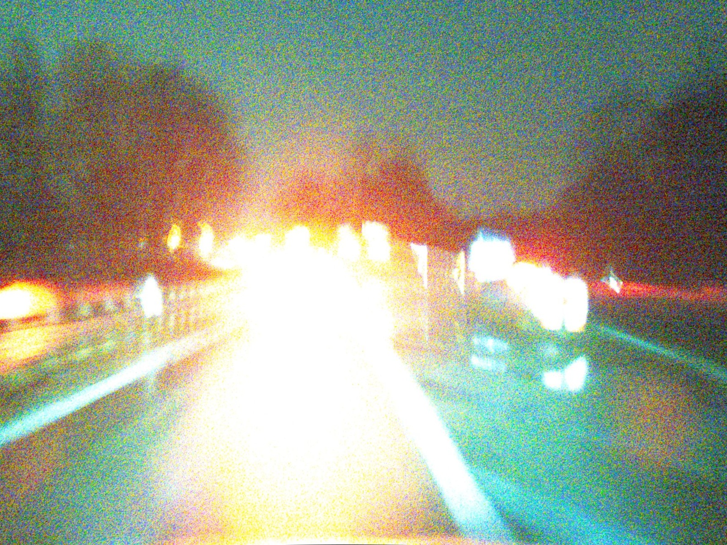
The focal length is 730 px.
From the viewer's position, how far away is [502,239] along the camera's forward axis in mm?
32783

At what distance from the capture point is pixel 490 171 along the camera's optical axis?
32.6m

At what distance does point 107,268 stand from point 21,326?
2272cm

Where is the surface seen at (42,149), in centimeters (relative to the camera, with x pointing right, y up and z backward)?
(-1346, 491, -3039)

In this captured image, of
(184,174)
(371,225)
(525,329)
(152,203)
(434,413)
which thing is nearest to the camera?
(434,413)

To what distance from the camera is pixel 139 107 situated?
30.5m

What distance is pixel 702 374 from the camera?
11.7 meters

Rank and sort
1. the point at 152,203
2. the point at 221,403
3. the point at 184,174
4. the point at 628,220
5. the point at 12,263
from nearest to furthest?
the point at 221,403 → the point at 628,220 → the point at 152,203 → the point at 184,174 → the point at 12,263

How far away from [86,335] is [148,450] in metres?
5.62

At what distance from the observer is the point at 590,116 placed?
59.2ft

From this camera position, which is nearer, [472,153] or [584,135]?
[584,135]

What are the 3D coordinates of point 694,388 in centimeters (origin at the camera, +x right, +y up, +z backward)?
(436, -145, -979)

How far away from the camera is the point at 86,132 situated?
2934 centimetres

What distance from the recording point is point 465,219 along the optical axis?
32876 millimetres

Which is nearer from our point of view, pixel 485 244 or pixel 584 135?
pixel 584 135

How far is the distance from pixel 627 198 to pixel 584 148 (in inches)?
62.0

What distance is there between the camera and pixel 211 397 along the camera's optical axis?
8.95 metres

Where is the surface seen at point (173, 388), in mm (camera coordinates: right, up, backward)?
(-2454, -1422, -9429)

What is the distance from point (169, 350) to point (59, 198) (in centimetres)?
1703

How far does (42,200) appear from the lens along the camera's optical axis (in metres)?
30.5

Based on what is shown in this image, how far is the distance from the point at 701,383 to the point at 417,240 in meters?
52.3

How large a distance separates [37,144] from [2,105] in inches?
77.9

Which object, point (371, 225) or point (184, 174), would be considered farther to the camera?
point (371, 225)
